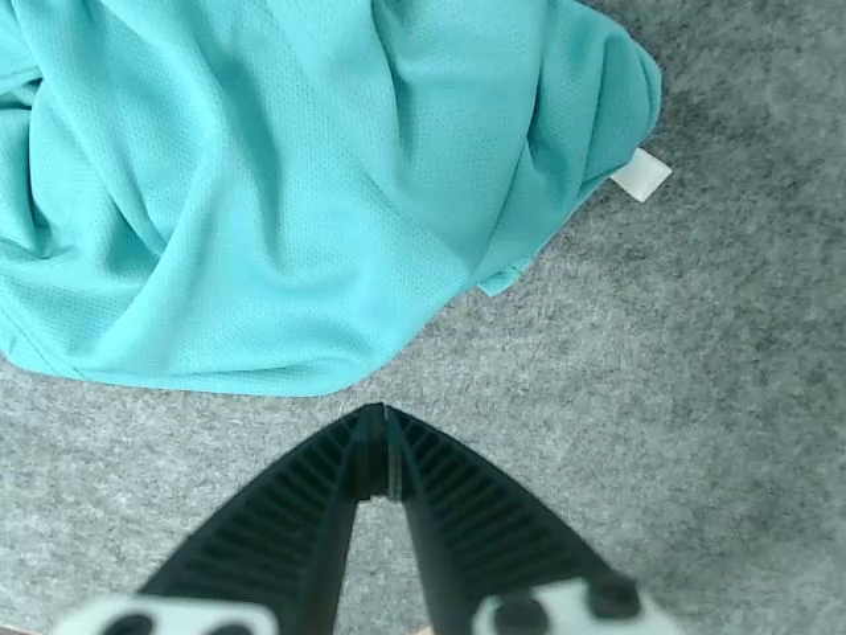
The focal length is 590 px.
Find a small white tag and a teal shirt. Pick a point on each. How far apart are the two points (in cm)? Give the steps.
Small white tag: pixel (641, 175), depth: about 17.4 cm
Teal shirt: pixel (265, 199), depth: about 16.3 cm
Gap across the image: about 10.7 cm
Depth gap = 17.4 - 16.3 = 1.1 cm
Total distance = sqrt(gap across the image^2 + depth gap^2) = sqrt(10.7^2 + 1.1^2) = 10.8 cm
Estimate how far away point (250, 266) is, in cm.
17.4
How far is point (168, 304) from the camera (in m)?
0.174
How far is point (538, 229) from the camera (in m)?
0.173
